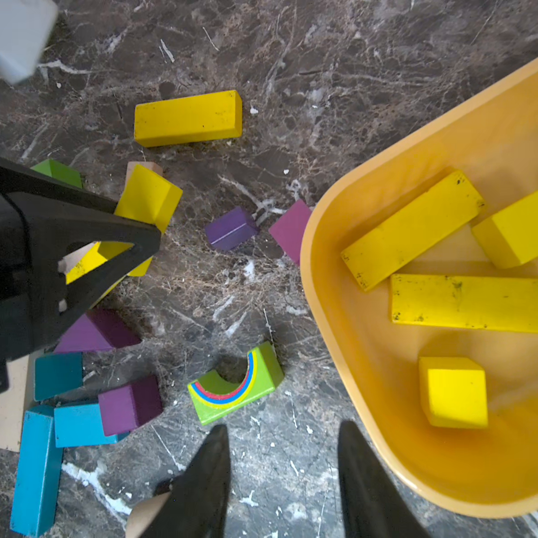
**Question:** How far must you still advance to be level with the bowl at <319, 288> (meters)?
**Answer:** 0.080 meters

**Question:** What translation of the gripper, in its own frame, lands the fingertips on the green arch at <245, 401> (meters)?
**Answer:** 0.026 meters left, 0.075 meters down and 0.078 meters forward

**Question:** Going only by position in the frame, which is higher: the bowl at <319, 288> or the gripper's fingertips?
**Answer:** the bowl at <319, 288>

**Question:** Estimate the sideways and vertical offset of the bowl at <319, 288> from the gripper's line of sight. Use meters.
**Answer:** 0.019 meters right and 0.004 meters up

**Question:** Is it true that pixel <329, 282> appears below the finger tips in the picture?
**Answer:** no

